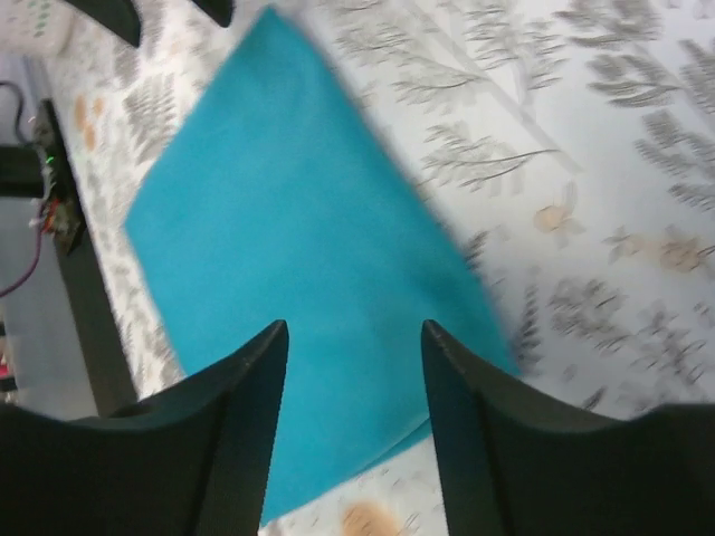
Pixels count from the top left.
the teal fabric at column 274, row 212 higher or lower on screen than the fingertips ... Higher.
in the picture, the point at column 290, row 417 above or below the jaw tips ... Below.
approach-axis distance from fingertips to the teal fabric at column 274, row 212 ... 0.112 meters.
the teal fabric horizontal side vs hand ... Left.
